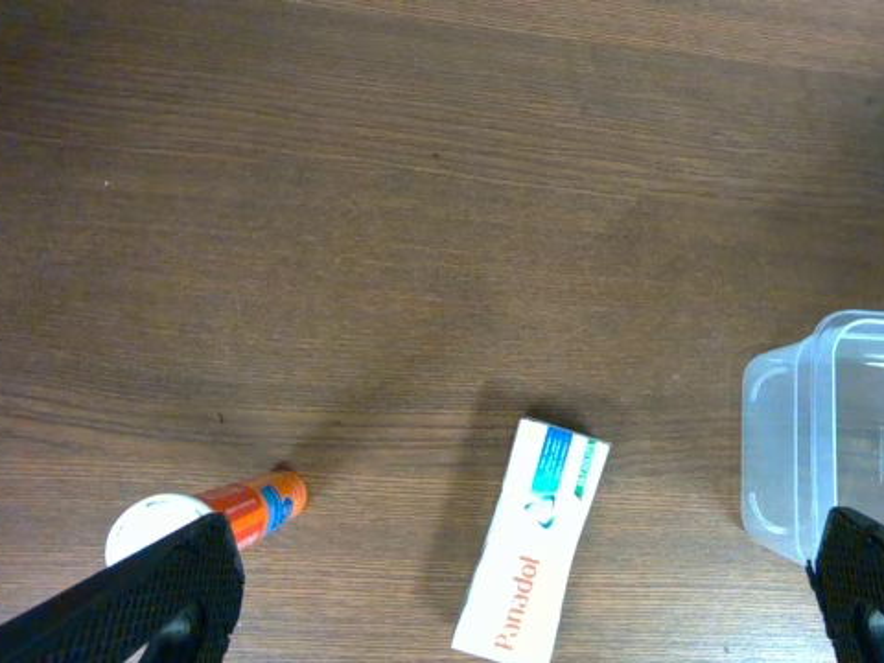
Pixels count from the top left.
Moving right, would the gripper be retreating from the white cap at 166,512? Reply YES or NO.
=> YES
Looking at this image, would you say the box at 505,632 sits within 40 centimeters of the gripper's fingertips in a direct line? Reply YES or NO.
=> YES
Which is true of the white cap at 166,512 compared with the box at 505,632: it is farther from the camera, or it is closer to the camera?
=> closer
